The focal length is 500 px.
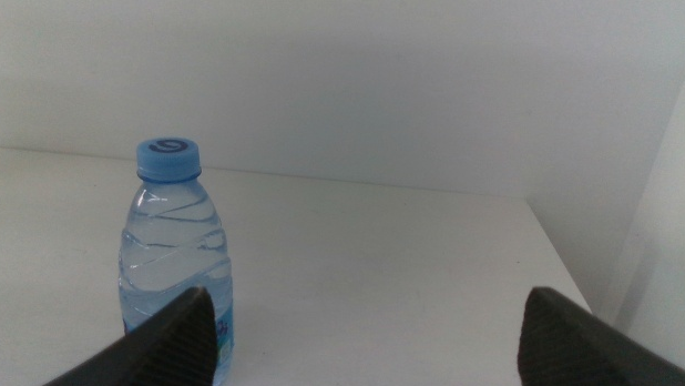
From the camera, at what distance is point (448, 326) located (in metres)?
0.409

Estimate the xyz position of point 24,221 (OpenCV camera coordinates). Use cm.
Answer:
(-31.5, 2.8, 49.4)

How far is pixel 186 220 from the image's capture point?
27.3 centimetres

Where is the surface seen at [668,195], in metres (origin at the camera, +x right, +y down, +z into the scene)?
(0.388, 0.003, 0.603)

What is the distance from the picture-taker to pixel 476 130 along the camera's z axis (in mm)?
626

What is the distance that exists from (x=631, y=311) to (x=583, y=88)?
0.977 feet

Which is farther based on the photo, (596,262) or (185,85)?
(596,262)

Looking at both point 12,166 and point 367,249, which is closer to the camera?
point 367,249

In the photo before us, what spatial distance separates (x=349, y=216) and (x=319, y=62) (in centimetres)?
18.8

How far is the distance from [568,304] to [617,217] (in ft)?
2.123

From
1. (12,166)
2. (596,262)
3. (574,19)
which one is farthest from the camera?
(596,262)

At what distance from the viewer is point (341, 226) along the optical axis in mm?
546

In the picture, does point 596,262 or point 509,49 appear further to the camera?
point 596,262

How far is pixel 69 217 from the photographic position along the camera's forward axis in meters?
0.510

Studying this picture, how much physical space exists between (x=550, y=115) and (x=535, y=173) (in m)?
0.076

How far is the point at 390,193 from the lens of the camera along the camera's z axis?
63.8 cm

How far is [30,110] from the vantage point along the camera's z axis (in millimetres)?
643

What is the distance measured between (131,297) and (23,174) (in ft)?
1.346

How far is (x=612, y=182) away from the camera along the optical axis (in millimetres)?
649

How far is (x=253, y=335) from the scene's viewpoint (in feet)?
1.236

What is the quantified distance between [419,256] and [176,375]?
1.394 ft

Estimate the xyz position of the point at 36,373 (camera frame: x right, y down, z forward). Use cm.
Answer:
(-20.0, 11.8, 32.5)

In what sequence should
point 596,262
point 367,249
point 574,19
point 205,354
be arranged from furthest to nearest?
point 596,262 → point 574,19 → point 367,249 → point 205,354
